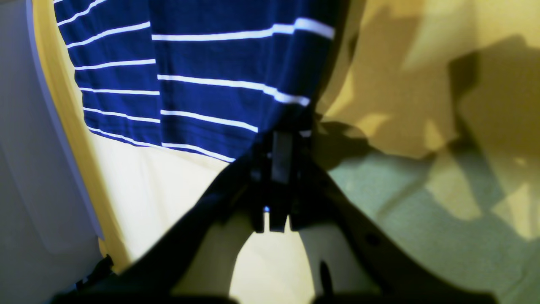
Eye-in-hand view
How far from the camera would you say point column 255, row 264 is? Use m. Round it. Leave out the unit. 0.20
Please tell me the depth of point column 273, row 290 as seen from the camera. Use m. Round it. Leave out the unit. 0.20
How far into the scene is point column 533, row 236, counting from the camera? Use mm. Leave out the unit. 90
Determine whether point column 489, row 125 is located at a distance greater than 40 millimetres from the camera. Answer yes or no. yes
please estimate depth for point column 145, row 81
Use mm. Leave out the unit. 206
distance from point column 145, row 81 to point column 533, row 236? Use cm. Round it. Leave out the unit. 27
